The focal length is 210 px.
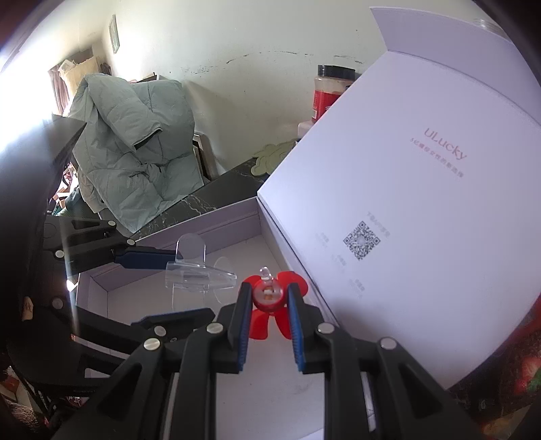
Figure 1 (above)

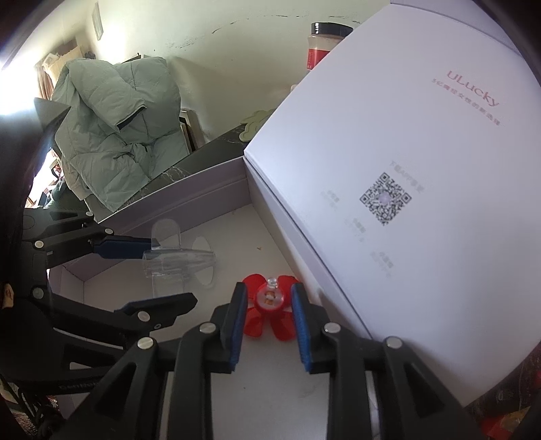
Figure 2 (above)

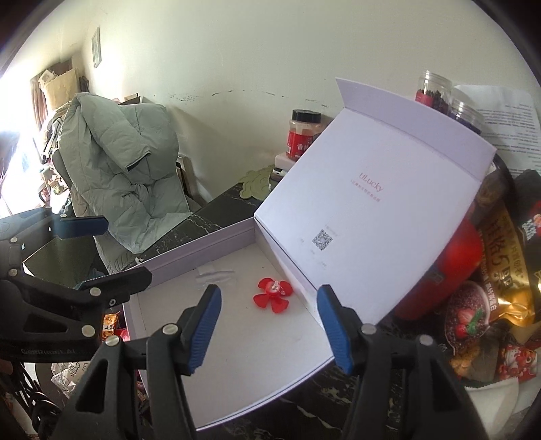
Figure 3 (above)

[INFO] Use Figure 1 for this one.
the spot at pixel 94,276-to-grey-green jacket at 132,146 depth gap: 0.320 meters.
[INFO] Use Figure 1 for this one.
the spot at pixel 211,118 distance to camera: 0.612 meters.
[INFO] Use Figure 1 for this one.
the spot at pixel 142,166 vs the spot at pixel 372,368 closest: The spot at pixel 372,368.
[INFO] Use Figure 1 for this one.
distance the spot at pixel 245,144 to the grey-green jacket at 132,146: 0.359 meters.
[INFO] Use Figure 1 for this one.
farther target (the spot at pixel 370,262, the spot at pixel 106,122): The spot at pixel 106,122.
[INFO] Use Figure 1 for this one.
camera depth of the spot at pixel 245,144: 0.571 meters.
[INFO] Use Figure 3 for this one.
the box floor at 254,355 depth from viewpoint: 0.223 meters.
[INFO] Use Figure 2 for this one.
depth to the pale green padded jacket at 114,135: 0.474 meters.
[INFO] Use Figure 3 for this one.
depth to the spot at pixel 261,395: 0.188 meters.
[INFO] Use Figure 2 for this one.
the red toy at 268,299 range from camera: 0.117 meters.
